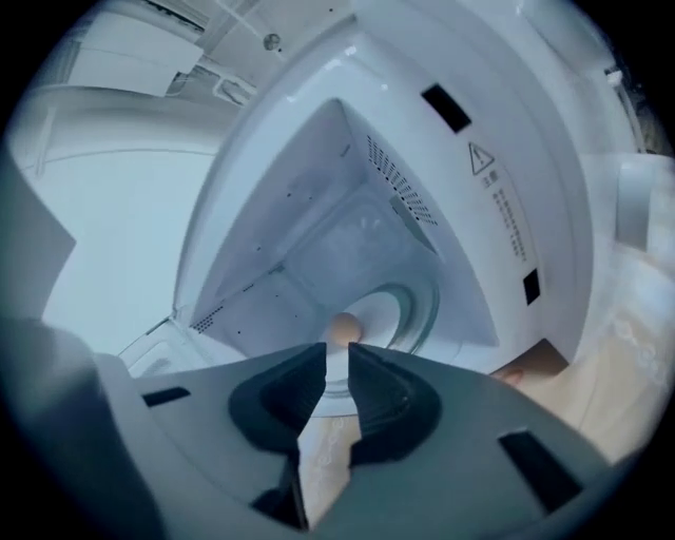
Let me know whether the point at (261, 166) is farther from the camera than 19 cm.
No.
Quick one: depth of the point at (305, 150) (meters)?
The camera is 0.132 m from the point at (305, 150).
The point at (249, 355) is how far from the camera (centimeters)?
21.2 cm from the camera.
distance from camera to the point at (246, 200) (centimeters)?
Depth: 12.0 cm.
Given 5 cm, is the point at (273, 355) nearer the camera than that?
No.
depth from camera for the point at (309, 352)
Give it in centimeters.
The camera is 9.0 cm from the point at (309, 352).
